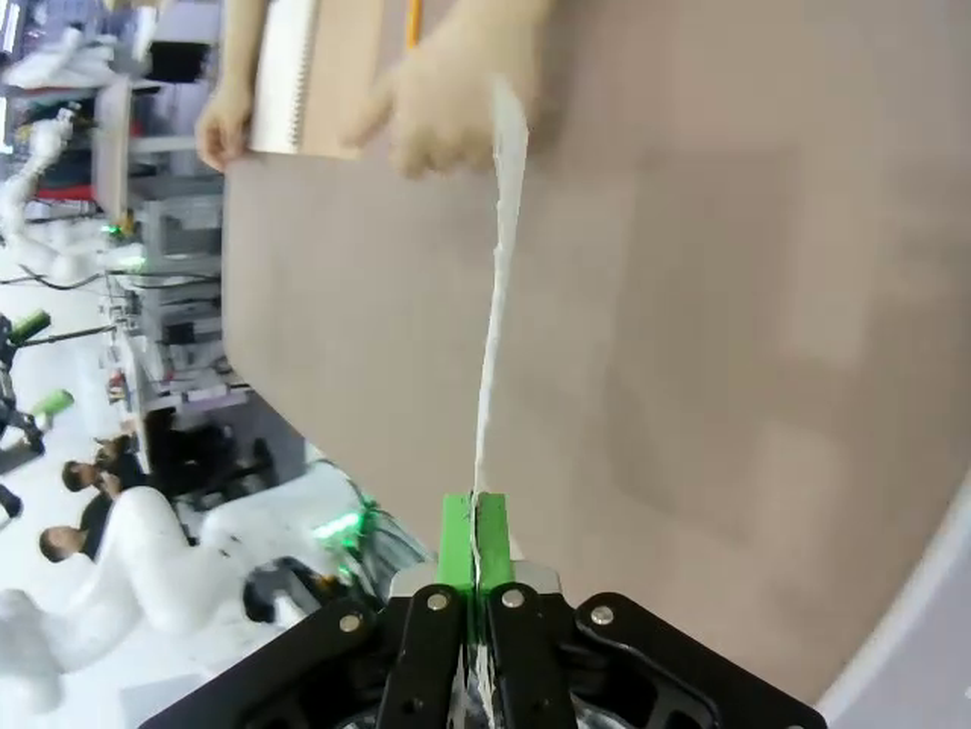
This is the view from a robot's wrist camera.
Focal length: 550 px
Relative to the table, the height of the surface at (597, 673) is 0.22 m.
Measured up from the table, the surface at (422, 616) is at 0.24 m.
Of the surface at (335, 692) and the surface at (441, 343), the surface at (335, 692) is higher.
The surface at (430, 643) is 0.24 m above the table.
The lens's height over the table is 0.28 m.
